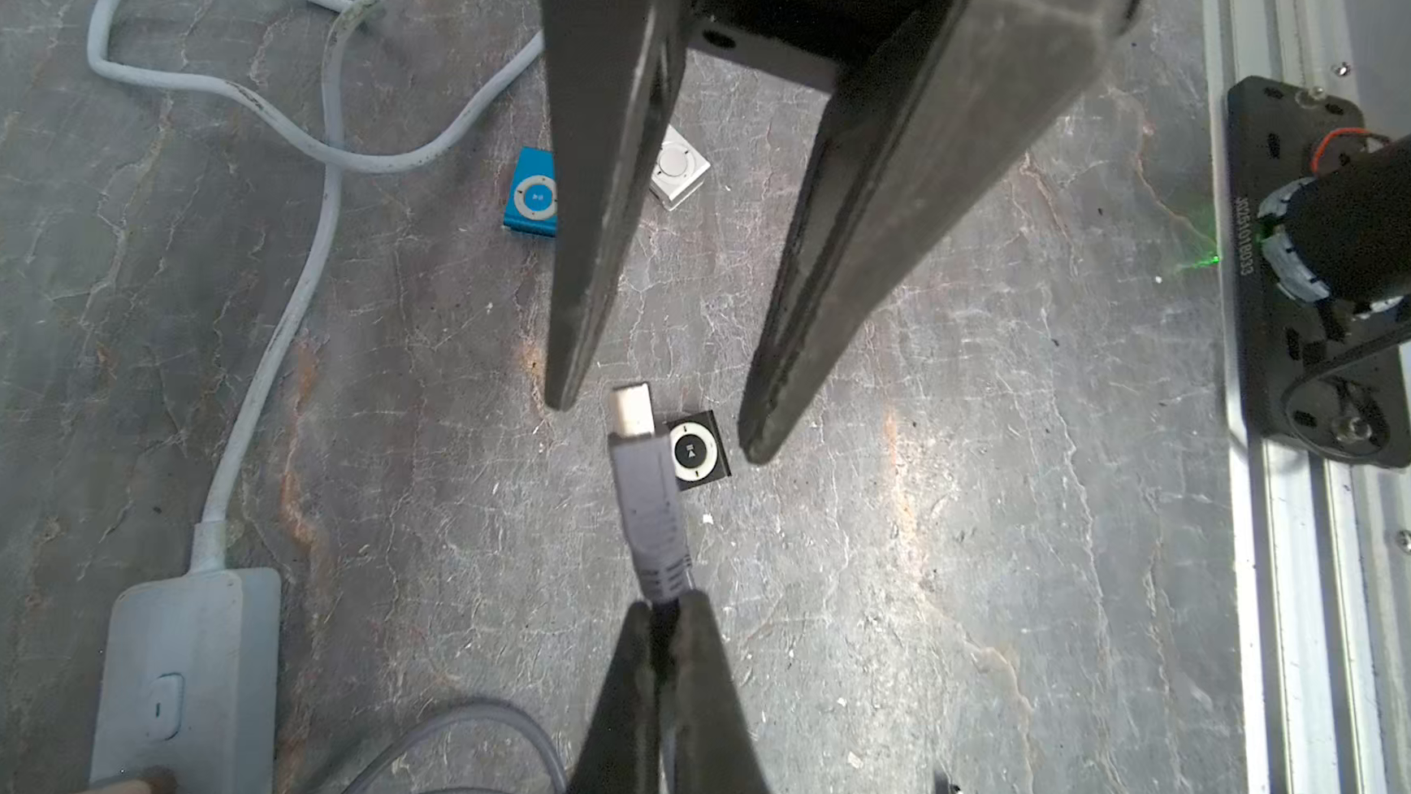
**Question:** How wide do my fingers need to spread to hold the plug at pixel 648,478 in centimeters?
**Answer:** 1.0 centimeters.

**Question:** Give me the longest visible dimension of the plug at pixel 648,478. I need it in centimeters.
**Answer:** 3.5 centimeters.

